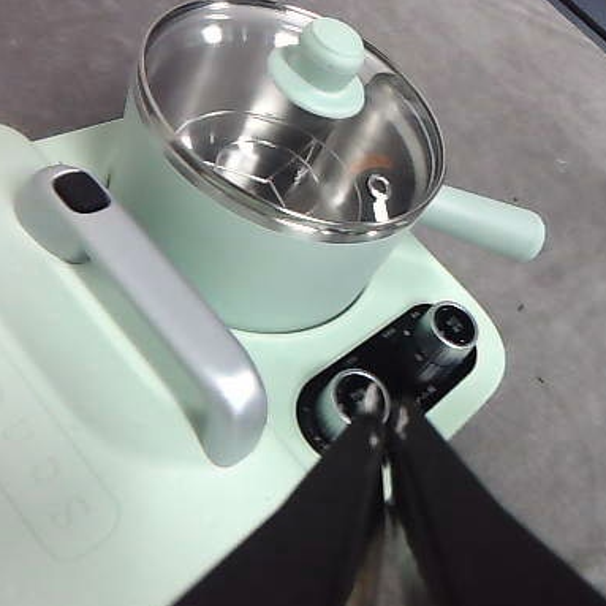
The real width of the matt mint-green plastic-looking knob @ (315, 71) is roughly 4cm.
From where the picture was taken, the matt mint-green plastic-looking knob @ (315, 71) is about 32cm away.
